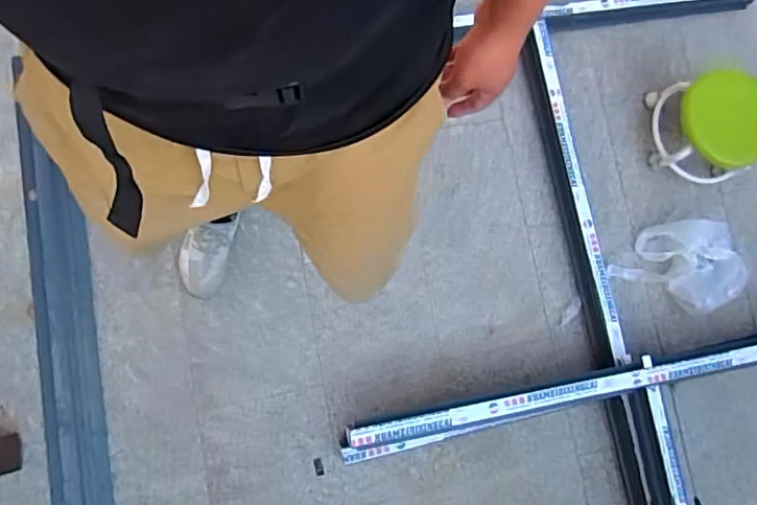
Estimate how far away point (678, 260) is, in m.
1.433
